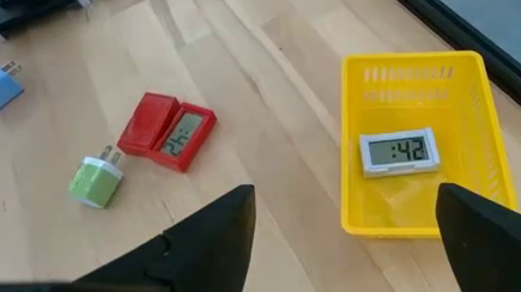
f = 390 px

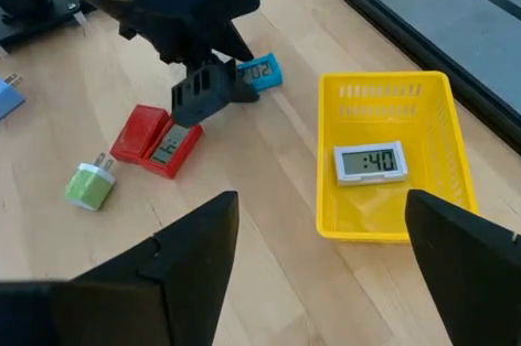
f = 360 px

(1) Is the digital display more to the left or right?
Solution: right
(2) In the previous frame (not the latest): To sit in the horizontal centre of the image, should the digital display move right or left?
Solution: right
